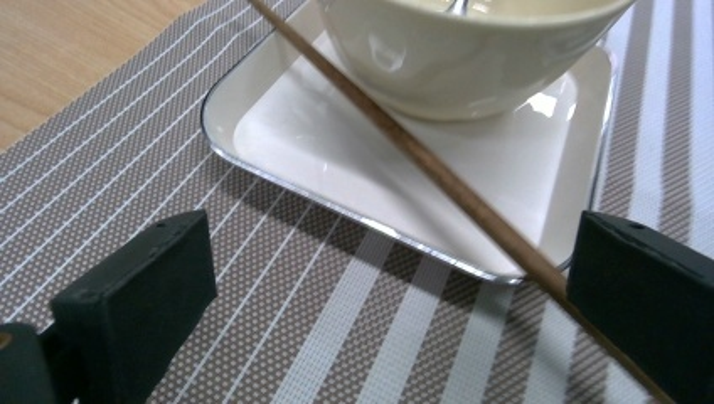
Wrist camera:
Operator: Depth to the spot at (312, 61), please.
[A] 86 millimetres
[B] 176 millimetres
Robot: B
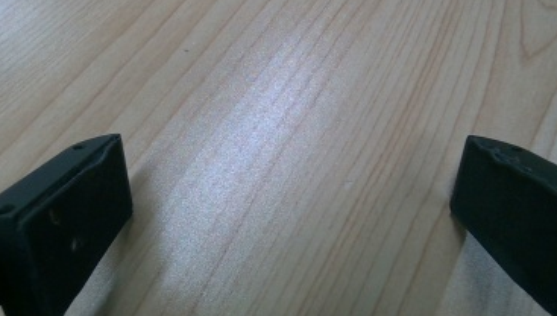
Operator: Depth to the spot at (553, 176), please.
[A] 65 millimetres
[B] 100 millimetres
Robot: A
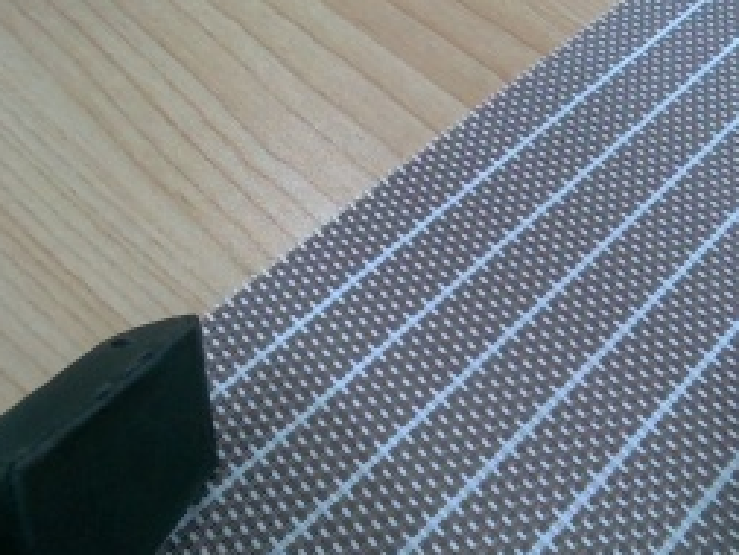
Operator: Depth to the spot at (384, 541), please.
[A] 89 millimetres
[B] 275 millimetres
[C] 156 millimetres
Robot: A
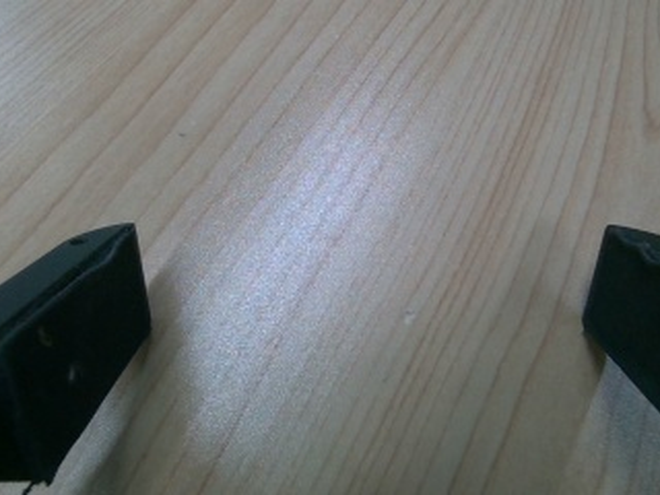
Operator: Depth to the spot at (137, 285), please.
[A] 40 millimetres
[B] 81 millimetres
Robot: B
